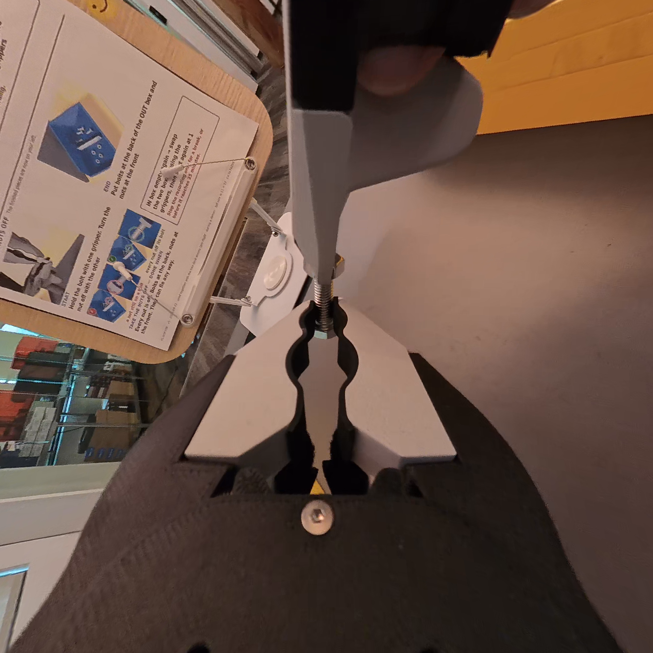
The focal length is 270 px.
Measured from the camera, the bolt at 322,304 is 0.13 m away.
From the viewpoint of this photo, the surface at 490,226 is 0.24 m away.
A string stretched from the surface at 613,539 to the bolt at 322,304 would measure 0.20 m.
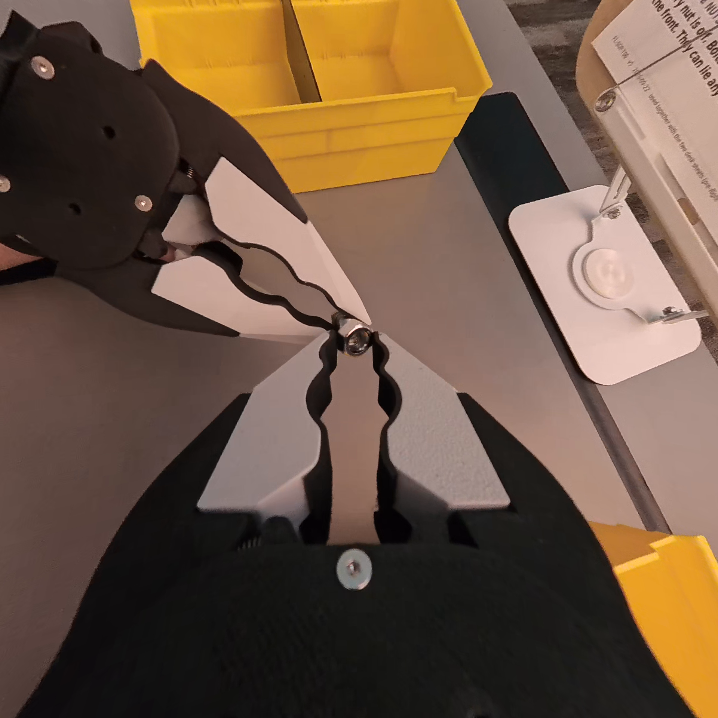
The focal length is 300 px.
Measured from the camera, the grey table at 446,271 is 0.33 m away.
From the viewpoint of this photo, the yellow bin at 350,128 is 0.26 m away.
A string stretched from the yellow bin at 350,128 to the grey table at 446,271 would measure 0.16 m.
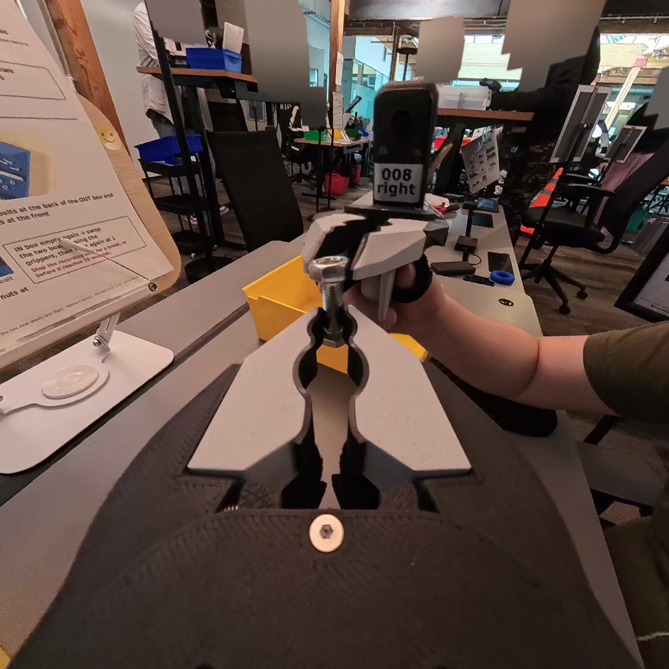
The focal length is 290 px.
Measured from the camera, the surface at 299,260 is 0.58 m away.
From the viewpoint of this photo, the grey table at 201,318 is 0.56 m away.
A string stretched from the surface at 614,456 to the grey table at 201,318 would measure 0.79 m.
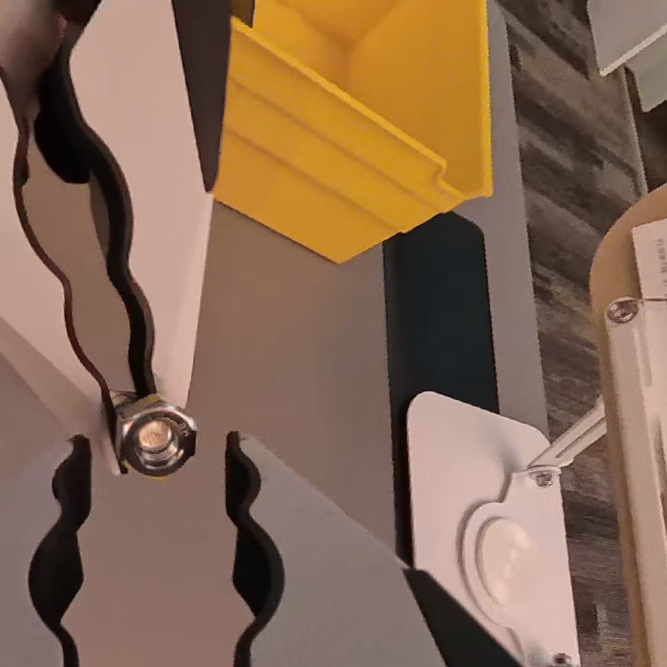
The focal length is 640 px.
Measured from the camera, the nut at 154,448 is 0.13 m away.
From the viewpoint of this photo, the surface at 437,404 is 0.47 m away.
A string stretched from the surface at 206,545 to the nut at 154,448 would measure 0.19 m.
